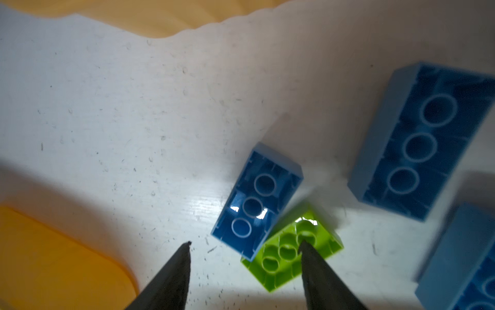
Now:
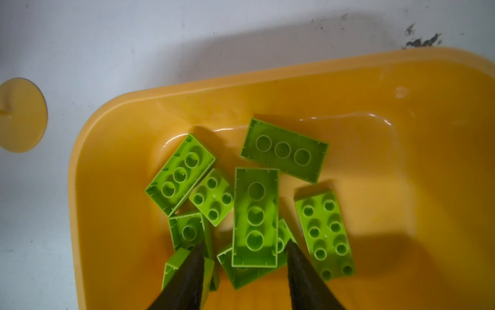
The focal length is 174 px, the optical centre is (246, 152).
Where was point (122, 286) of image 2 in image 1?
out of view
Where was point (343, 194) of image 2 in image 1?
out of view
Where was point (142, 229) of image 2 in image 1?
out of view
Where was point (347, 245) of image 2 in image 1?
out of view
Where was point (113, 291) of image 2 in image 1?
out of view
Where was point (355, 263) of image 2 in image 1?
out of view
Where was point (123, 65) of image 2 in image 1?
out of view
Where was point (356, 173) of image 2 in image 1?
out of view
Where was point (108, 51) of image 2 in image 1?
out of view
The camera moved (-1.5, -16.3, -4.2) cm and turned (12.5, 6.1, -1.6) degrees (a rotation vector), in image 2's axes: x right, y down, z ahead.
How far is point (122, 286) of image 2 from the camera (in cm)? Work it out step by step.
In image 1: out of view, so can't triangulate
Estimated depth: about 12.6 cm
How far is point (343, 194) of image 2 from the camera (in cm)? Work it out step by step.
In image 1: out of view, so can't triangulate
Estimated depth: about 14.5 cm
